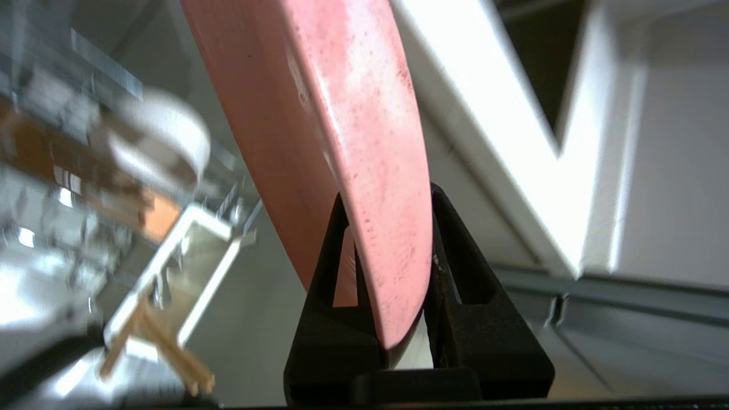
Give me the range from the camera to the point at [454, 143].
377 mm

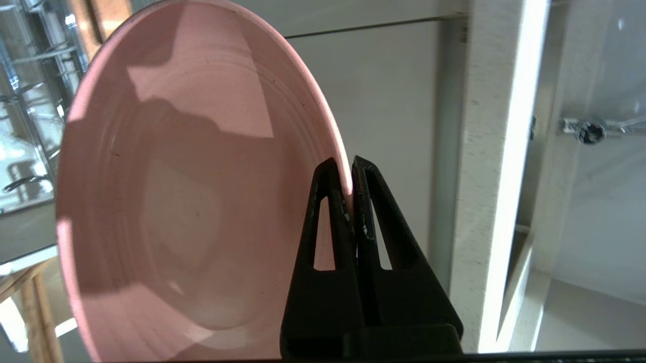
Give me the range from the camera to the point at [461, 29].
294 mm

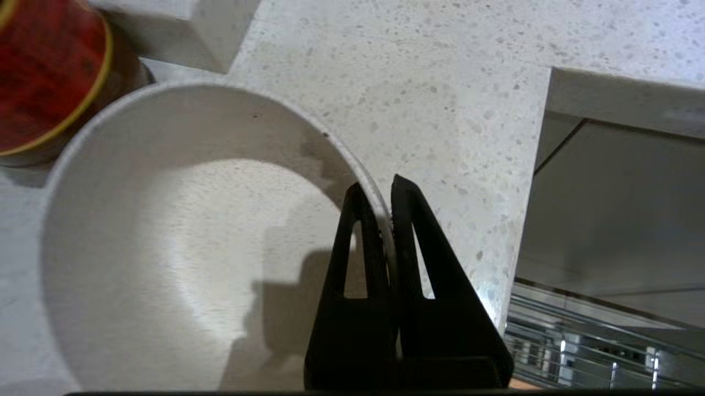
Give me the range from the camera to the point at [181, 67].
229 mm

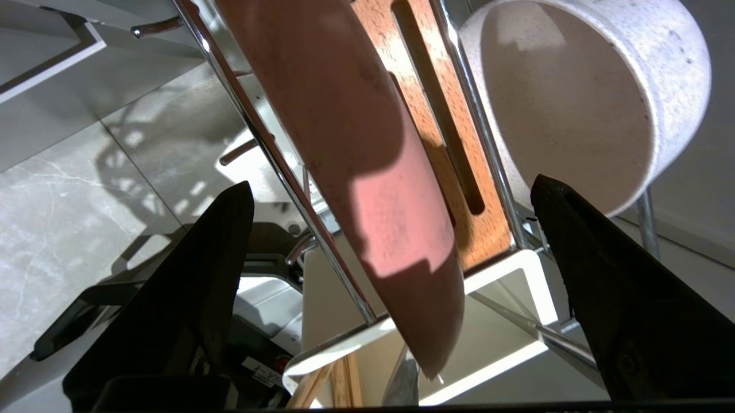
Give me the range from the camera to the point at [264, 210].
744 mm

